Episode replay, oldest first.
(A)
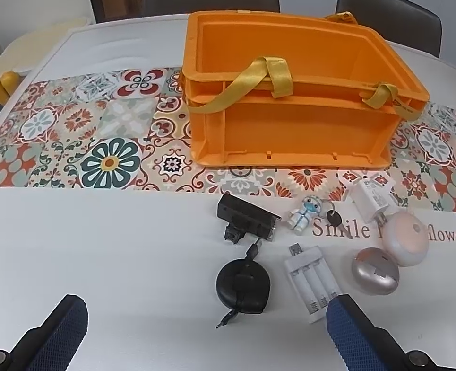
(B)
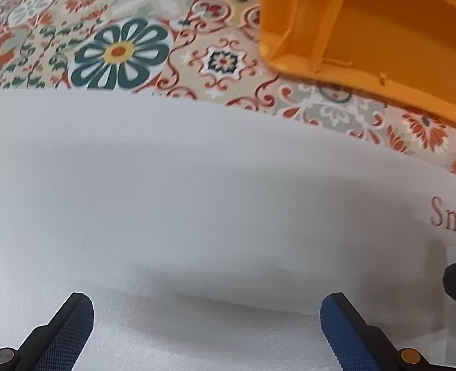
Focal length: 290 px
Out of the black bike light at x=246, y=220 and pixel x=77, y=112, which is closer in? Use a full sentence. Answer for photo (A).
Of the black bike light at x=246, y=220 and pixel x=77, y=112, nearest the camera position is the black bike light at x=246, y=220.
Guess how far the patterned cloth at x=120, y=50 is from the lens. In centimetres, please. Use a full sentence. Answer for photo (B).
The range from the camera to the patterned cloth at x=120, y=50 is 22.5 cm.
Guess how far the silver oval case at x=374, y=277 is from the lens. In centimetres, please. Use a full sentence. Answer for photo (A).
Looking through the camera, the silver oval case at x=374, y=277 is about 27.8 cm away.
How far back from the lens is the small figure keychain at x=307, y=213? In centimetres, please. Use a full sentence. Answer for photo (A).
The camera is separated from the small figure keychain at x=307, y=213 by 32.9 cm.
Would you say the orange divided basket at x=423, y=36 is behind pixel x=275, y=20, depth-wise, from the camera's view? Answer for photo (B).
Nope
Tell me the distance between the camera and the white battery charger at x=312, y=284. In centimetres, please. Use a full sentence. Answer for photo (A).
The estimated depth of the white battery charger at x=312, y=284 from the camera is 29.3 cm.
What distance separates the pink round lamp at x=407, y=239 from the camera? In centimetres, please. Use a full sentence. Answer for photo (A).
The pink round lamp at x=407, y=239 is at a depth of 29.9 cm.
